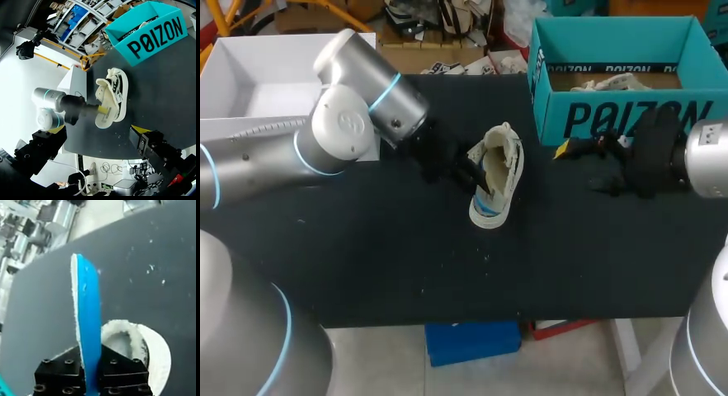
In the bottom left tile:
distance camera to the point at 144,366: 3.3in
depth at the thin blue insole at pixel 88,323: 3.5in
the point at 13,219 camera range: 120.6in
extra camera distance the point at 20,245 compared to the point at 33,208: 35.0in
